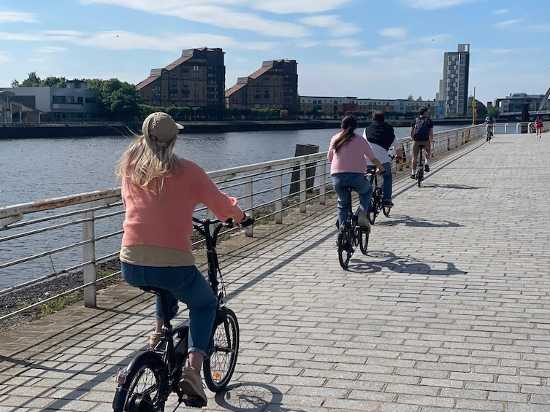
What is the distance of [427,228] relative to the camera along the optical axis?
11.5 meters

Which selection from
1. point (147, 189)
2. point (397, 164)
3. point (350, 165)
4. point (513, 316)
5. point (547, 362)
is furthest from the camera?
point (397, 164)

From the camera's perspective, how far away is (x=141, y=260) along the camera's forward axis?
3679mm

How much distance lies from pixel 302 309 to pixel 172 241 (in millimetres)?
3093

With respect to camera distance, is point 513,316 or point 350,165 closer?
point 513,316

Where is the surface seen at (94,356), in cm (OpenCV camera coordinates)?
(-129, 107, 532)

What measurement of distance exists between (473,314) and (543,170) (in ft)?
60.7

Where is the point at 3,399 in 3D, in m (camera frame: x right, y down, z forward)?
(-1.63, 1.17, 4.48)

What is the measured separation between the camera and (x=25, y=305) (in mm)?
8115

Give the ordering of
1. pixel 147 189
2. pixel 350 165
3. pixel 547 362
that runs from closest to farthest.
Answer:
pixel 147 189, pixel 547 362, pixel 350 165

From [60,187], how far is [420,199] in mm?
24966

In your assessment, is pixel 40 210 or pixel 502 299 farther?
pixel 502 299

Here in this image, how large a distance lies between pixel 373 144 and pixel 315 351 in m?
6.98

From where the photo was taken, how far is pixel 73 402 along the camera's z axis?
4397 mm

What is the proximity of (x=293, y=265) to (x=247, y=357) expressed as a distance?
3.57 meters

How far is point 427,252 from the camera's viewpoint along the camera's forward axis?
9418 mm

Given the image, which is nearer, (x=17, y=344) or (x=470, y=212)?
(x=17, y=344)

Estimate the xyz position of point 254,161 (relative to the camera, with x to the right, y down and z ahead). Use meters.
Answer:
(-1.34, -2.92, 48.82)

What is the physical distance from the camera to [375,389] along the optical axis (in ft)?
15.0

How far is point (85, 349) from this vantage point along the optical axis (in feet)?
18.0

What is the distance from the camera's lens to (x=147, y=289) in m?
3.79

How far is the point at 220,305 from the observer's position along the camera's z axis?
4.41 m

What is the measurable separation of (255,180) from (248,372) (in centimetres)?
579
